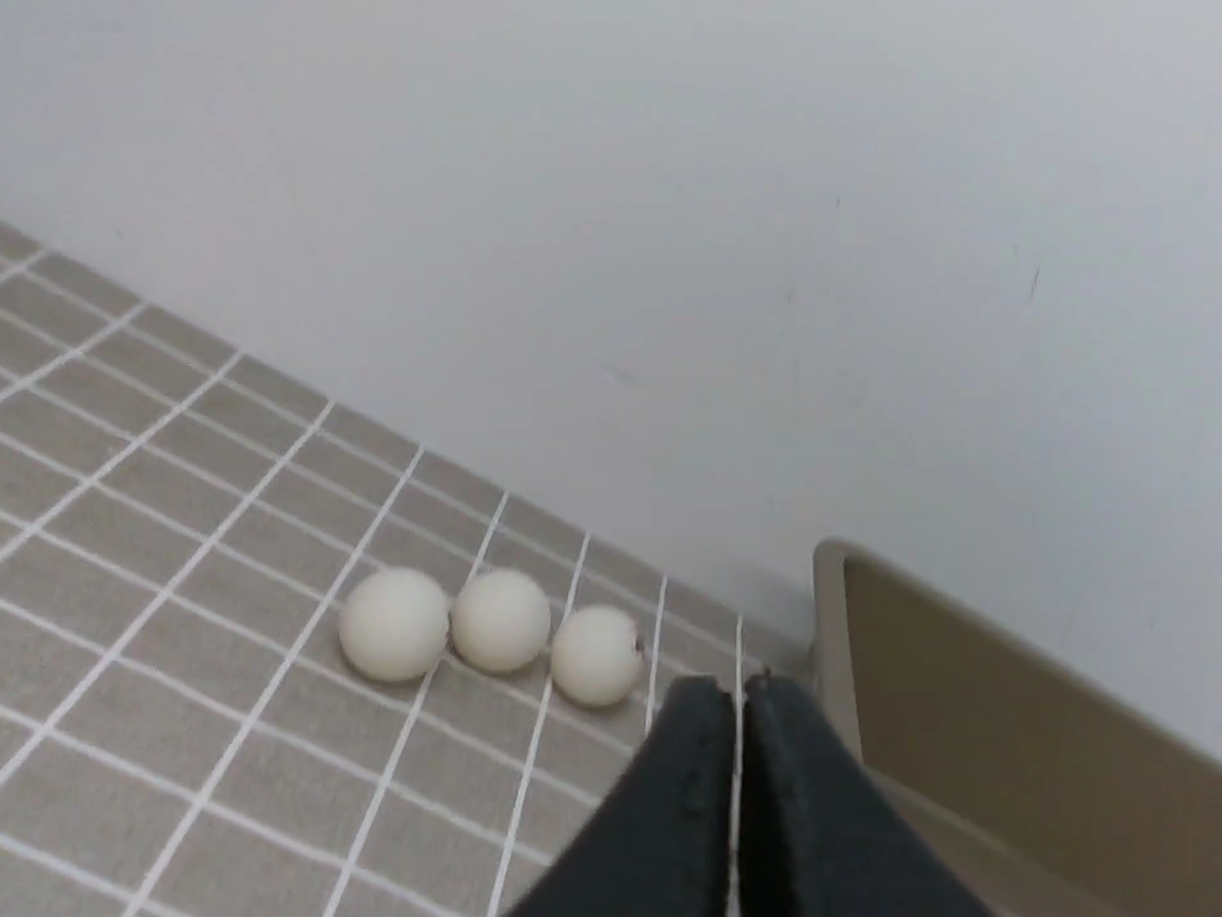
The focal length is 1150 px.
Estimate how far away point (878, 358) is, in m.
0.573
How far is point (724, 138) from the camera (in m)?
0.529
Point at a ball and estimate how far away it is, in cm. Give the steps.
Pixel: (393, 615)
Edges: (393, 568), (393, 680)
Apparent size = 680 - 568 = 112 px
Real size ≈ 4.3 cm
Distance = focal length · real size / apparent size = 1150 · 4.3 / 112 = 44.2 cm
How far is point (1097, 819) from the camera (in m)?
0.601
